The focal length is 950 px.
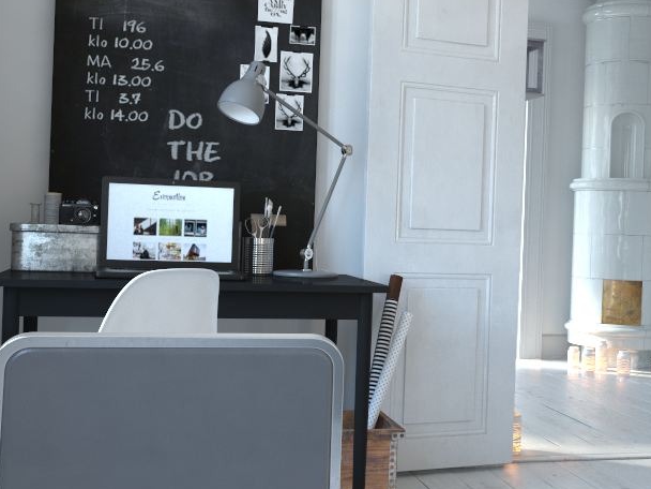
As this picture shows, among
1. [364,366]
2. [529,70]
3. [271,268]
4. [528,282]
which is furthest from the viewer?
[528,282]

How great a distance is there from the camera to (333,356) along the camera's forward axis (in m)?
1.22

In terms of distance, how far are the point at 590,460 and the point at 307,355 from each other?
119 inches

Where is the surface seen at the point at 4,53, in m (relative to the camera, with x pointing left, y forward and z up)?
(1.13, 3.42, 0.68)

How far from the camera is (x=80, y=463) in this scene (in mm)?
1195

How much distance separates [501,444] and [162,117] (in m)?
1.81

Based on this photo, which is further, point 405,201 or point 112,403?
point 405,201

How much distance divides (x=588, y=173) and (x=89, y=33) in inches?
171

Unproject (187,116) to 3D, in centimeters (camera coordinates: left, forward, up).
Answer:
(50, 349, 47)

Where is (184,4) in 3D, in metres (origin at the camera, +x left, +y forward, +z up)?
(0.51, 3.48, 0.87)

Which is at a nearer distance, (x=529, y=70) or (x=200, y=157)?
(x=200, y=157)

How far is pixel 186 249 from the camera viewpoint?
3180mm

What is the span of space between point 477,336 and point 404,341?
49cm

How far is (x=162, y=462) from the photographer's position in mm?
1214

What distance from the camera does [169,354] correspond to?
1.18 metres

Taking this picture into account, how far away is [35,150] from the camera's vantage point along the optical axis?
11.3 ft

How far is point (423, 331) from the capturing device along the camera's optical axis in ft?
11.8

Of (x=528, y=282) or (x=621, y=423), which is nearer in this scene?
(x=621, y=423)

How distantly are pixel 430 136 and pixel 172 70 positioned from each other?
984 millimetres

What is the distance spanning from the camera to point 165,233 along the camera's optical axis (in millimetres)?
3166

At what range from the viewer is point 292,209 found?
141 inches

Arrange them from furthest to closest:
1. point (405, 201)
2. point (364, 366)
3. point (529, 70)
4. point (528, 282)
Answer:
point (528, 282) → point (529, 70) → point (405, 201) → point (364, 366)

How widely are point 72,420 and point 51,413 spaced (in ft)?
0.08
